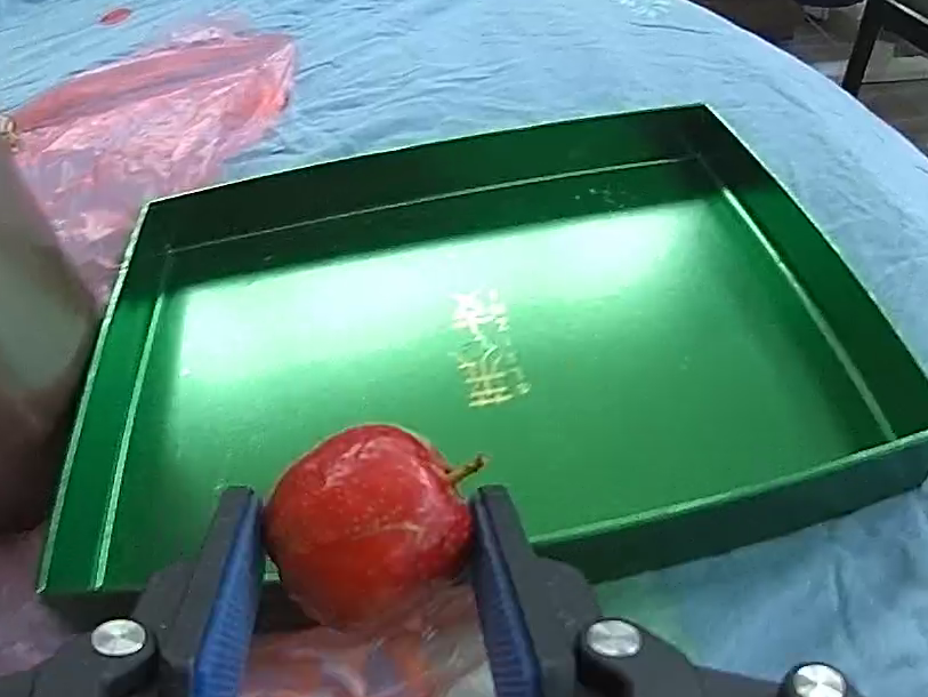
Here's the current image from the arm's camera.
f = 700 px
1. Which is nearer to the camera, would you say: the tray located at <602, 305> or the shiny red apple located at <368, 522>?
the shiny red apple
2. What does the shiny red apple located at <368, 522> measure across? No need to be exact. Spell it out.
thirty-three millimetres
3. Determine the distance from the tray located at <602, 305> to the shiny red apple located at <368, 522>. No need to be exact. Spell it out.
two hundred millimetres
